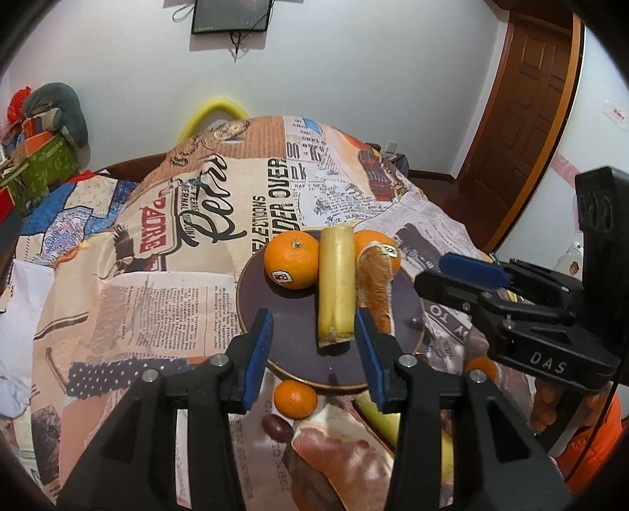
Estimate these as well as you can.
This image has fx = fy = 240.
Operator: Compute the depth difference, the spot at pixel 191,135 minus the spot at pixel 144,304. I need it in centimeters.
Robot: 96.0 centimeters
Operator: Can you tell if the spot at pixel 243,105 is closer to the camera than the spot at pixel 380,292?
Robot: no
Operator: Say which is more distant from the camera: the spot at pixel 374,102 or the spot at pixel 190,213.
Robot: the spot at pixel 374,102
